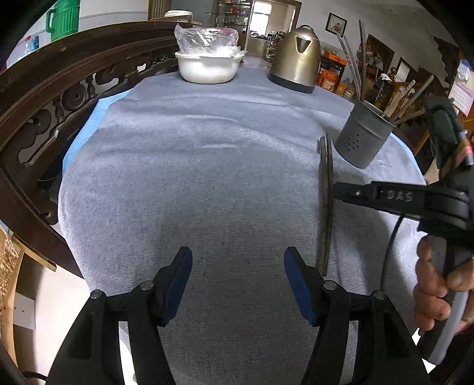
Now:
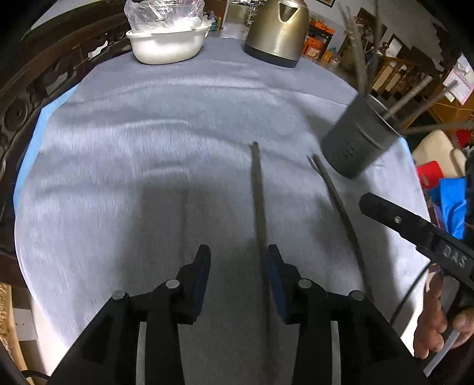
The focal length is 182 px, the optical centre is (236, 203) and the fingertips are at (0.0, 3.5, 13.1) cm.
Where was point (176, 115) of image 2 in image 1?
[224, 115]
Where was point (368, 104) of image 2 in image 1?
[366, 106]
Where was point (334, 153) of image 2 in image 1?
[345, 149]
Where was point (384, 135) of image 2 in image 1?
[380, 126]
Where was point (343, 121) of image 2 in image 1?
[348, 123]
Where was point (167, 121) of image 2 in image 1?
[218, 117]
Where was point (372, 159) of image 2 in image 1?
[374, 149]
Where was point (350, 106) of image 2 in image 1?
[352, 110]
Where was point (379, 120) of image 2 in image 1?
[375, 116]
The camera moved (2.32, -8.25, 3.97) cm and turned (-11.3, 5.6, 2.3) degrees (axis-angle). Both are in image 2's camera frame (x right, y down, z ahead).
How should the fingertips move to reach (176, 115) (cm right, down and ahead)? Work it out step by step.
In image 1: (224, 115)
Lens distortion: large, but it mostly cancels out here
Corrected for the turn = (224, 115) rotated by (11.3, -5.6, -2.3) degrees = (198, 65)
Disparity in y = 65 - 115 = -50 px
Pixels from centre = 65 - 203 = -138 px
Depth = (focal length × move down - pixels from centre × move ahead) / disparity = (182 × (-8.25) - (-138) × 3.97) / (-50) = (-1501.5 - (-547.86)) / (-50) = -953.64 / (-50) = 19.1 cm
Right of the camera ≈ -7.1 cm
Down from the camera ≈ -10.5 cm
From the fingertips = (right, down, depth) - fingertips = (-7.1, -10.5, 19.1) - (0.0, 3.5, 13.1) = (-7.1, -14.0, 6.0) cm
Between the fingers? no
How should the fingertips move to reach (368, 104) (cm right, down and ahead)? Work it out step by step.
In image 1: (366, 106)
Lens distortion: too large to triangulate
Depth by eye ≈ 13.1 cm
Right of the camera ≈ 13.8 cm
Down from the camera ≈ -10.3 cm
From the fingertips = (right, down, depth) - fingertips = (13.8, -10.3, 13.1) - (0.0, 3.5, 13.1) = (13.8, -13.8, 0.0) cm
Between the fingers? no
